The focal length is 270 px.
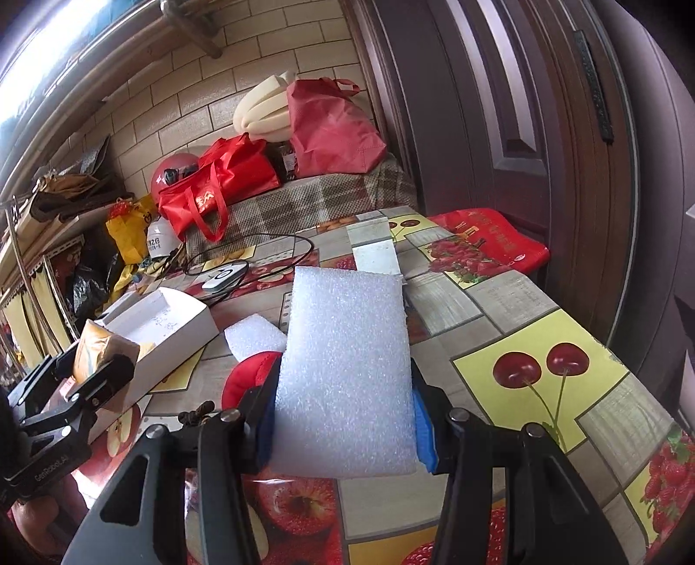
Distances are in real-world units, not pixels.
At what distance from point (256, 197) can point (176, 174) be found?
364mm

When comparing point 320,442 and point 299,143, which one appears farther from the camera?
point 299,143

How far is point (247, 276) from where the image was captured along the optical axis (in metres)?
0.491

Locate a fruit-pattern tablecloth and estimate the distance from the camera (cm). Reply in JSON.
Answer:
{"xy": [543, 348], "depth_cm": 17.1}

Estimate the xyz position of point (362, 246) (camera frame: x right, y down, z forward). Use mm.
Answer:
(23, -63, 346)

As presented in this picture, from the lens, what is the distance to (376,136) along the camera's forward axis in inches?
24.14

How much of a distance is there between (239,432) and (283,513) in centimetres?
10.2

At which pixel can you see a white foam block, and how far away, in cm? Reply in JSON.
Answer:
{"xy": [347, 365], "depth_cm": 10.1}

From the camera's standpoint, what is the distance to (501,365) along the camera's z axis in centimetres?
17.6

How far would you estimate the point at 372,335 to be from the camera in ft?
0.362

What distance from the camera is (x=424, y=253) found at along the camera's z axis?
14.94 inches

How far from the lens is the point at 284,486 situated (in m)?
0.136

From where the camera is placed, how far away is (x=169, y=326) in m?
0.371

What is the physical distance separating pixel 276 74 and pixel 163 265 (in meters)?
0.871

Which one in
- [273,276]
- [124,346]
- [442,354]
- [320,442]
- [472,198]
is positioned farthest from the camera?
[472,198]

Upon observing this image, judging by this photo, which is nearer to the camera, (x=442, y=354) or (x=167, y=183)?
(x=442, y=354)

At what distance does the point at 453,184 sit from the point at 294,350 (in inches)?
30.17

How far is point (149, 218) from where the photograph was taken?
33.10 inches

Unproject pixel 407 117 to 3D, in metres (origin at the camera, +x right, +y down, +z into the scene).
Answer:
(0.177, -0.500, 0.621)
